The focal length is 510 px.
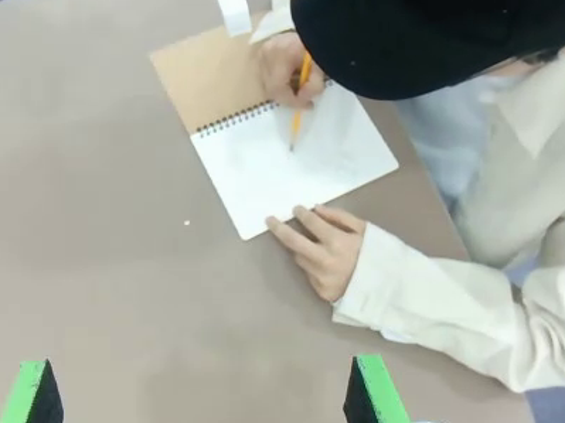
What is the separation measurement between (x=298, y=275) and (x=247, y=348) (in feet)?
0.312

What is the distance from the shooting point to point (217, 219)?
0.558 meters

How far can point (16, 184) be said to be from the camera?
0.550 m

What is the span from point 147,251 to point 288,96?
23.2cm

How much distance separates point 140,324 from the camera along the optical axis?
20.16 inches

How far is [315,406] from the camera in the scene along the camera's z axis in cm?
50.0

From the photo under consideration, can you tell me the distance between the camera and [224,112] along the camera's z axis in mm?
604

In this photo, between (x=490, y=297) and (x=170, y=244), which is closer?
(x=490, y=297)

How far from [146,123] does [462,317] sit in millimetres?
413

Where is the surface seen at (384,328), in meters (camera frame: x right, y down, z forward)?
(0.104, 0.117, 0.505)

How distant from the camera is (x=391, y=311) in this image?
1.643 ft

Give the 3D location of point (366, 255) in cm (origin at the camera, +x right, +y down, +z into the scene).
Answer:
(8.3, 4.3, 50.2)

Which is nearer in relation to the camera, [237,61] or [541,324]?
[541,324]

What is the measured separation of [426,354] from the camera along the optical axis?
1.735ft

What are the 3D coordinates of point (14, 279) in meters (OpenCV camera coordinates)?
(-0.296, 0.072, 0.513)

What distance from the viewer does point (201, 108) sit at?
0.603m

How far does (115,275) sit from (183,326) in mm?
92

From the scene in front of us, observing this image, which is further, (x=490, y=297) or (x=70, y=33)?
(x=70, y=33)

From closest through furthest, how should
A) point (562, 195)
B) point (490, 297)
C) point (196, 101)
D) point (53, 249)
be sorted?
1. point (562, 195)
2. point (490, 297)
3. point (53, 249)
4. point (196, 101)

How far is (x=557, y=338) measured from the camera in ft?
1.554

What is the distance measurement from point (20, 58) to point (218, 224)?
0.362m

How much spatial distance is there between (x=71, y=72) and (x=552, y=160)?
57.0 cm

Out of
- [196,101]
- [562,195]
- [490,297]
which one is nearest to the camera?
[562,195]
